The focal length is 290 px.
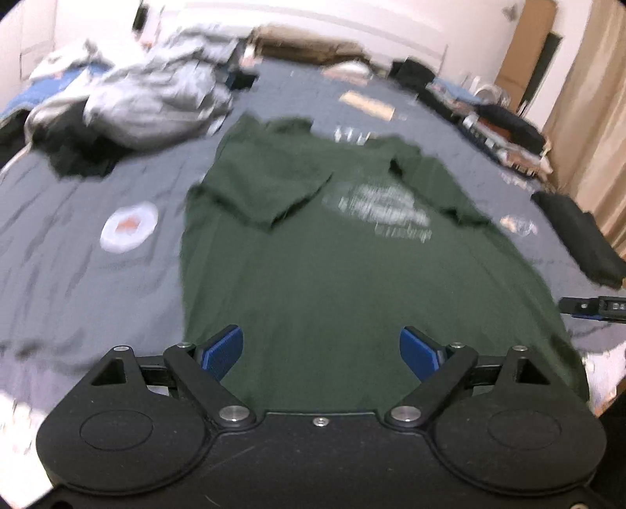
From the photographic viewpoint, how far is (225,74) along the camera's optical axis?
49.5 centimetres

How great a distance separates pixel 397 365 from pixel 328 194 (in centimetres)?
24.8

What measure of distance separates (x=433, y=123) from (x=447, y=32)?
47.93 inches

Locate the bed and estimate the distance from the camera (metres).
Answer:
(97, 281), 0.215 metres

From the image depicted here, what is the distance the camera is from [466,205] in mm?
479

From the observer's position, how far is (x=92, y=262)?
0.226 m

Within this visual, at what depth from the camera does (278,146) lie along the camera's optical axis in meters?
0.409

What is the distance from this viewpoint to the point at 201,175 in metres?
0.365

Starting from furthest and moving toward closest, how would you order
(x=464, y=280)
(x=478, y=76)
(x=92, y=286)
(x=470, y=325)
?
(x=478, y=76), (x=464, y=280), (x=470, y=325), (x=92, y=286)

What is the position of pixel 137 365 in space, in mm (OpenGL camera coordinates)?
(-58, -34, -74)

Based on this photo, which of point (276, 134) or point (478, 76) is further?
point (478, 76)

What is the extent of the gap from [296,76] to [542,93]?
67.50 inches

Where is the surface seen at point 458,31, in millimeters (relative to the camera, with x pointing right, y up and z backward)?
(964, 1584, -1422)

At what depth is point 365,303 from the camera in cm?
27.6

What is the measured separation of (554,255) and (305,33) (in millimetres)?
1481

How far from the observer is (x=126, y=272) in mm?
232

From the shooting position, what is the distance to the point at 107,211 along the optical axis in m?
0.275

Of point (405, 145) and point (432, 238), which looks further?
point (405, 145)
